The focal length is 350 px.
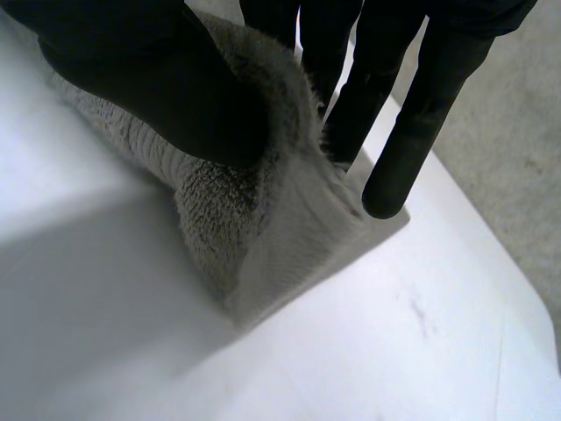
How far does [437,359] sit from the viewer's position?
0.285 metres

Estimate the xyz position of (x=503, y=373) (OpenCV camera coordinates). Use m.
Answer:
(0.232, 0.170, 0.351)

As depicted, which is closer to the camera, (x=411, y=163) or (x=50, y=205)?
(x=411, y=163)

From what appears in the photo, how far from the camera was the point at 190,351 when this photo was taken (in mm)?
158

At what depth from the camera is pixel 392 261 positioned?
0.315m

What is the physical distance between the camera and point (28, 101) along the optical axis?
0.549 feet

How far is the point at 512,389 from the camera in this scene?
34.5cm

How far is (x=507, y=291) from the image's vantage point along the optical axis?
1.609 feet

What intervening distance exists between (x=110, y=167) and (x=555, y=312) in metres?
0.723

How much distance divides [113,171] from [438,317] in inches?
11.80

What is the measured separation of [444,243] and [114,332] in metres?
0.390

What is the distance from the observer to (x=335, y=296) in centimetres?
24.1

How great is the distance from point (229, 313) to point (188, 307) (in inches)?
0.87

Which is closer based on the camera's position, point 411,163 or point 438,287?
point 411,163

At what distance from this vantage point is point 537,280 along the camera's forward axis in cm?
58.6

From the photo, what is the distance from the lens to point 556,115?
20.04 inches

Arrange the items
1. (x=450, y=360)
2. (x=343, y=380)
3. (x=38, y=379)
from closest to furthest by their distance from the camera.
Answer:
(x=38, y=379), (x=343, y=380), (x=450, y=360)

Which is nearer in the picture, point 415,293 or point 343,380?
point 343,380

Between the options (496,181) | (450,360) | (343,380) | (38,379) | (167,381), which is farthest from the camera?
(496,181)

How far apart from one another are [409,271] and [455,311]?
74 millimetres

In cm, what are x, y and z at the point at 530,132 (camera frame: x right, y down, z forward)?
(39.4, -11.8, 53.2)

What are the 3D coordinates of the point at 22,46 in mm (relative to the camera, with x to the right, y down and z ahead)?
(-134, -85, 180)

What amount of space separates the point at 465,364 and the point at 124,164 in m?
0.329
